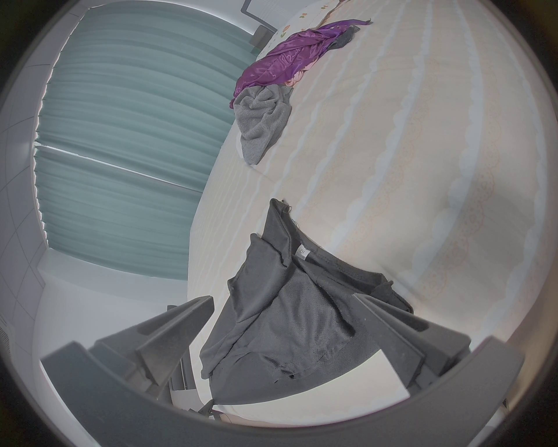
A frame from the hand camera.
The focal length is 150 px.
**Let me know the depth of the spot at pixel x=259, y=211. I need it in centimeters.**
30.1 centimeters

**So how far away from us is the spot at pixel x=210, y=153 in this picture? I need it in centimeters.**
139.0 centimeters

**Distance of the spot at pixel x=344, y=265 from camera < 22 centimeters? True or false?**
True

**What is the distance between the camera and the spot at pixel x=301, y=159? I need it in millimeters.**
229 millimeters

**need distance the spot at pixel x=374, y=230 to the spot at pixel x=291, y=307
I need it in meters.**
0.122 meters

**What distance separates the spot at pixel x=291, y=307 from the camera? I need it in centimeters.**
16.0 centimeters

